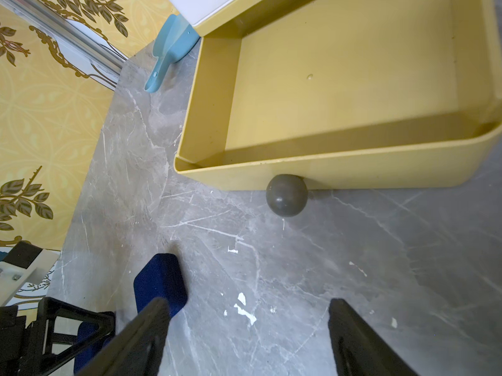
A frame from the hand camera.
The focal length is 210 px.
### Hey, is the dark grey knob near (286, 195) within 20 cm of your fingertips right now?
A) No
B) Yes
B)

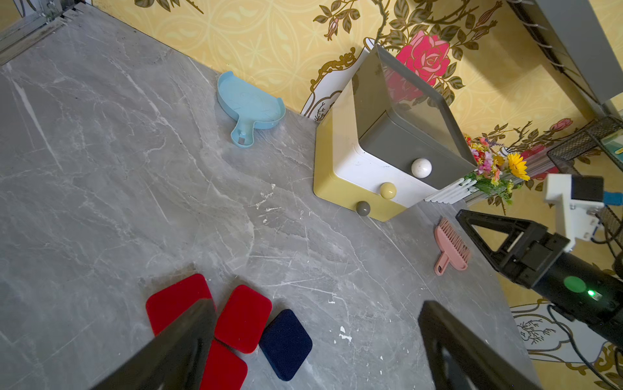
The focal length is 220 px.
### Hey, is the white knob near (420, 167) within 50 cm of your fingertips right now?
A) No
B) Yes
B)

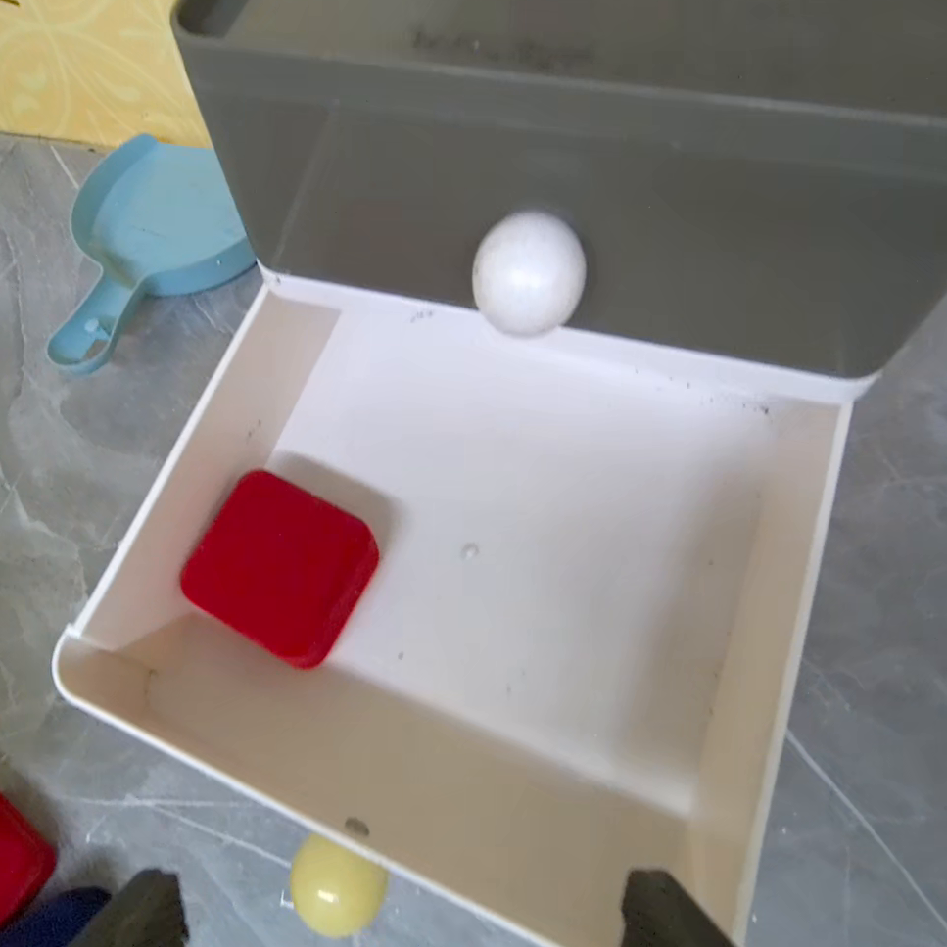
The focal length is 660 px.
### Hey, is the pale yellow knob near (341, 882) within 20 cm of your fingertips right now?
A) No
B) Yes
B)

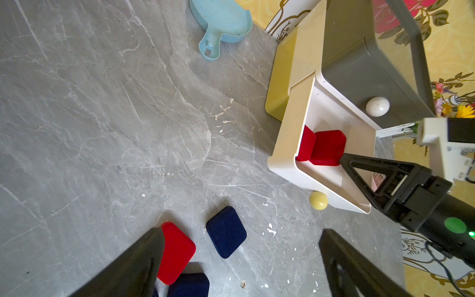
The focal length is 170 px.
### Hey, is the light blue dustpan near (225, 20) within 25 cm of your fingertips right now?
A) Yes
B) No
B)

